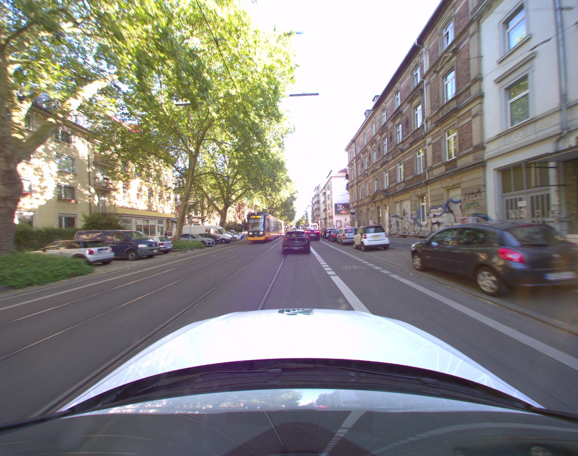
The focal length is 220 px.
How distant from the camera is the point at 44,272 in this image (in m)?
7.89

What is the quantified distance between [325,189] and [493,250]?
222 ft

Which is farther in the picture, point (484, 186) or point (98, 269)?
point (484, 186)

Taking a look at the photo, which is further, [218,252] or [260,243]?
[260,243]

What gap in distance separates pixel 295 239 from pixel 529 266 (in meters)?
9.34

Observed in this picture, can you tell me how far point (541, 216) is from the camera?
9230 mm

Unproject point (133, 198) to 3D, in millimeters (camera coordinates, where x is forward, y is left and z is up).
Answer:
(29512, 21728, 3878)

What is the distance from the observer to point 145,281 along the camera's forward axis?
702 centimetres

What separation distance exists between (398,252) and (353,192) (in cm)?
2769

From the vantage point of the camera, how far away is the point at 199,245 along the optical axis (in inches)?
811

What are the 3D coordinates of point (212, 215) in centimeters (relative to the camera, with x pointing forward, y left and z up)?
(5796, 2162, 296)

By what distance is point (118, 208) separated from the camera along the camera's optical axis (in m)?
26.8

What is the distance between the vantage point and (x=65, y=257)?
930cm

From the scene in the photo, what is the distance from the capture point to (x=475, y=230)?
499cm

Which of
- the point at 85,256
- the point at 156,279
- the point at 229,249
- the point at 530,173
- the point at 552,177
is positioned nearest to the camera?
the point at 156,279

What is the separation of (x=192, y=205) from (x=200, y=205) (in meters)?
1.72

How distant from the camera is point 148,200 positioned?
33.2 m

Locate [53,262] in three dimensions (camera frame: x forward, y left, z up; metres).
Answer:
(8.51, 9.44, -1.39)

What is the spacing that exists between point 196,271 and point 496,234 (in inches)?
359

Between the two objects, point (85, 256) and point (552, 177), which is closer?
point (552, 177)

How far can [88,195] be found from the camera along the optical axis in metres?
23.0

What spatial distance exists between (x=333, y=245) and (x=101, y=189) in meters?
26.1

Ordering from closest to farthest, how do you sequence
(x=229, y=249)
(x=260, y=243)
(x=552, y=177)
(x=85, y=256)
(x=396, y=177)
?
1. (x=552, y=177)
2. (x=85, y=256)
3. (x=229, y=249)
4. (x=396, y=177)
5. (x=260, y=243)
